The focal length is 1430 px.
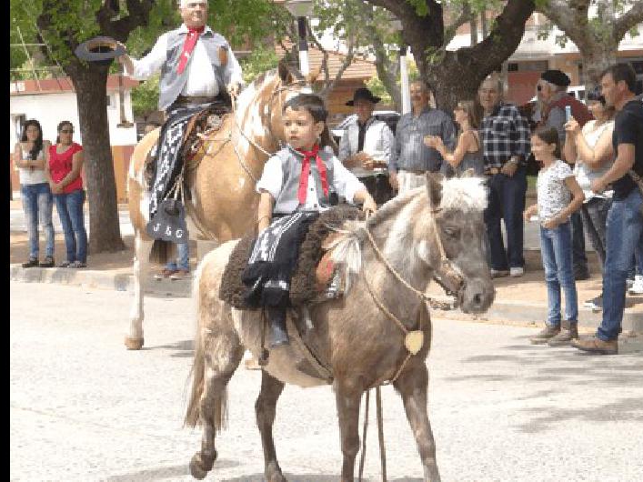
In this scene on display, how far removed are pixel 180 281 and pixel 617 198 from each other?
7.66 meters

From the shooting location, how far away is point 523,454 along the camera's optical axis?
26.2 feet

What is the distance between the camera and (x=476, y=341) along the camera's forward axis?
41.6 ft

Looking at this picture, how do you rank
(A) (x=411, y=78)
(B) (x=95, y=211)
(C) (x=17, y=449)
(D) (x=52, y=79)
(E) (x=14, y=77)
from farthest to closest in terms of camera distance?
(A) (x=411, y=78) > (D) (x=52, y=79) > (E) (x=14, y=77) > (B) (x=95, y=211) > (C) (x=17, y=449)

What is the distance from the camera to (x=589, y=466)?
761cm

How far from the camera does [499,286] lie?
15321 mm

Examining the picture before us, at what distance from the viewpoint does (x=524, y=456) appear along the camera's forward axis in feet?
25.9

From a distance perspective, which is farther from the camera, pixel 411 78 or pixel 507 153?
pixel 411 78

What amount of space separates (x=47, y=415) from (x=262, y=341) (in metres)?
3.29

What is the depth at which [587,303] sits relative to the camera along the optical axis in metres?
13.3

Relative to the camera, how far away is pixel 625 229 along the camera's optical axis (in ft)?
36.6

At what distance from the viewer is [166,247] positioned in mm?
12613

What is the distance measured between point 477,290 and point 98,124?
16332 mm

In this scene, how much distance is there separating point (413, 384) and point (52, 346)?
704cm

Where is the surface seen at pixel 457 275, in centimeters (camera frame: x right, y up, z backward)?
(59, -15, -623)

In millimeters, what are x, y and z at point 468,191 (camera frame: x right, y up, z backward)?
(647, 218, -6280)

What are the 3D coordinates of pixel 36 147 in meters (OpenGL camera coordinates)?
(-3.98, 1.30, -20.05)

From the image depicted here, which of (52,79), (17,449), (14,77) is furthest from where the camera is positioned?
(52,79)

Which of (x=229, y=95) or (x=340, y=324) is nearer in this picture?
(x=340, y=324)

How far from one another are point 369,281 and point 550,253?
5953 mm

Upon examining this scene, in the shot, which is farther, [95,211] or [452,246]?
[95,211]

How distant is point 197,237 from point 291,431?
12.4 feet

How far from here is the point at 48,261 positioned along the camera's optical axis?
2048 centimetres
